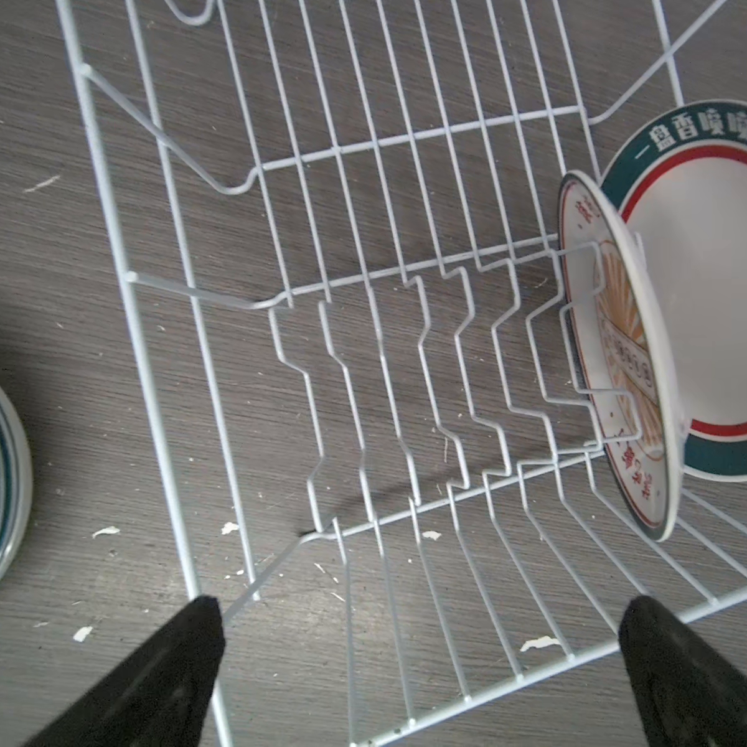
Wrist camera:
Tell me the end-effector-frame translation to the plate at [732, 195]. (in centimeters) Leave out the unit. Count right and down and forward as positive.
[13.8, -7.2, 14.5]

How far are you from the dish rack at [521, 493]? Measure from the fingertips. (in centimeters) Leave out the unit.
21.9

